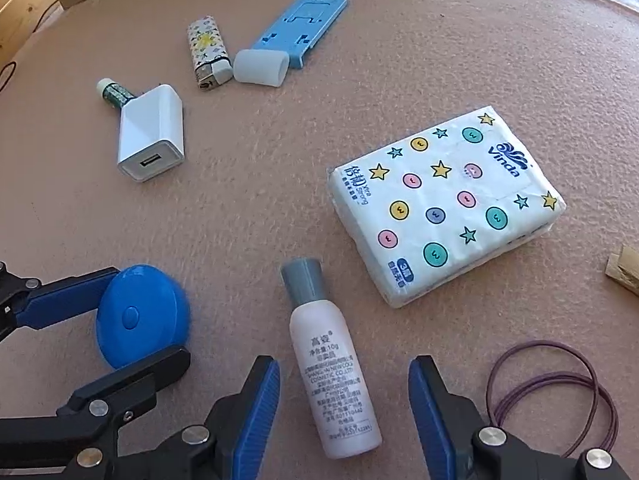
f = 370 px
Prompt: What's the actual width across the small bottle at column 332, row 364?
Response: 2.0 cm

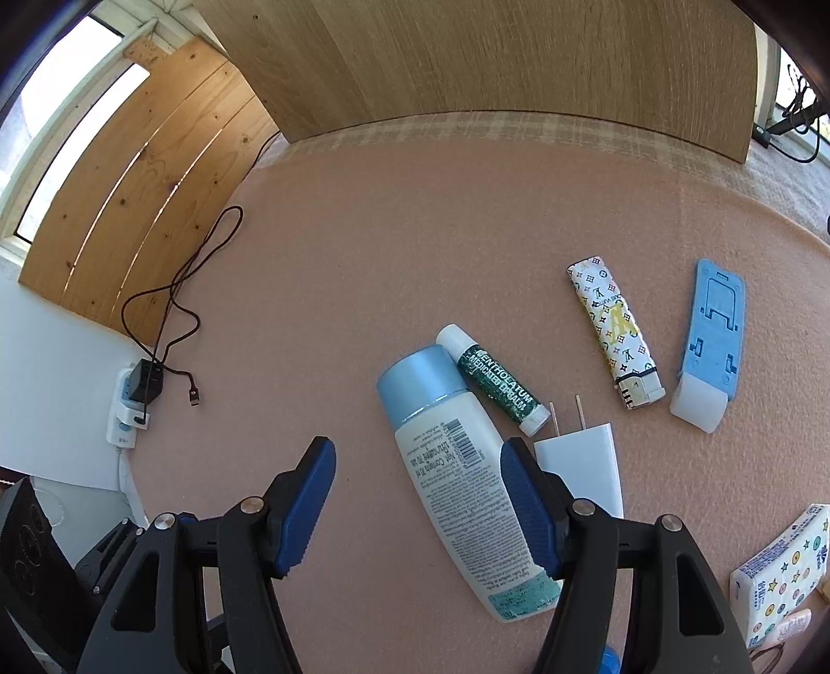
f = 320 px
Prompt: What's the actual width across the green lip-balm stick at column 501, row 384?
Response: 1.5 cm

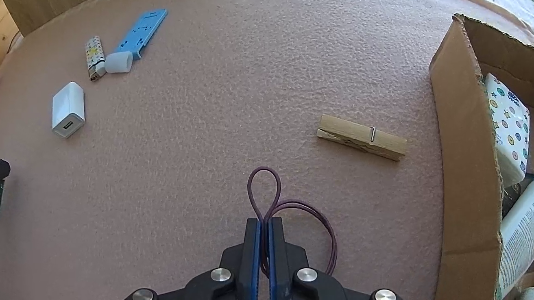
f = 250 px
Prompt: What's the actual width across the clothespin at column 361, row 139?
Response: 1.6 cm

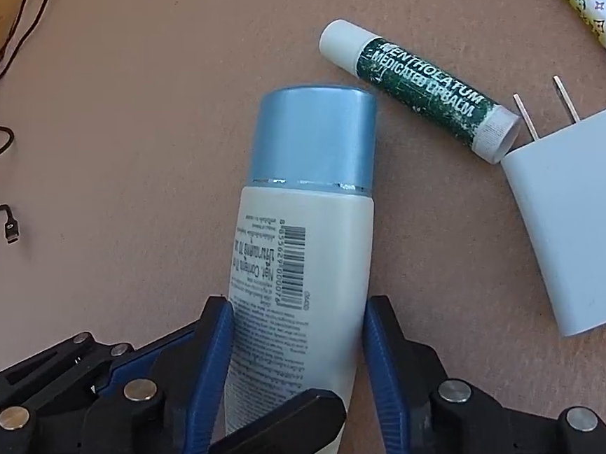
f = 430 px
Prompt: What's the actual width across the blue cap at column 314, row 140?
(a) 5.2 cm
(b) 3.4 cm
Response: b

